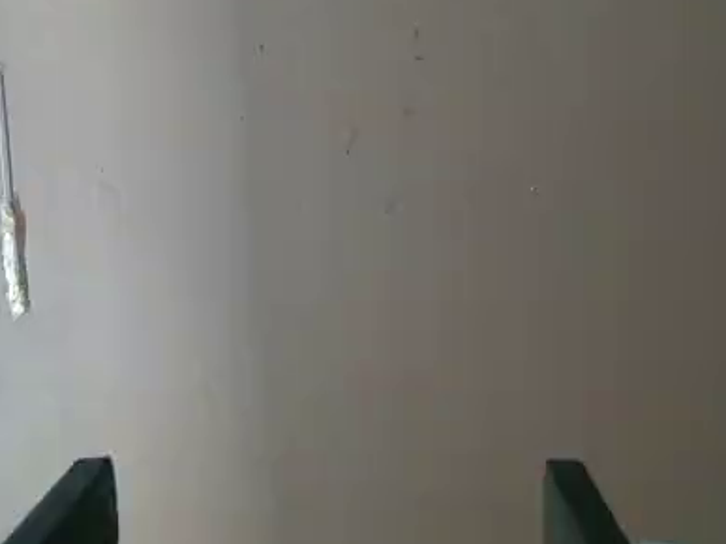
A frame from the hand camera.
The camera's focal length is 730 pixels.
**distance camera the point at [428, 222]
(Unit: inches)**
22.3 in

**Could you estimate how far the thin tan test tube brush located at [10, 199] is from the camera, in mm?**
565 mm

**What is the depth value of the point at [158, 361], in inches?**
23.2 in

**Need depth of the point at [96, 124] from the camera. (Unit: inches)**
21.8 in

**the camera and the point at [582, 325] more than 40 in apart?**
nope

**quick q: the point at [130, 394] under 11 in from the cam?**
nope

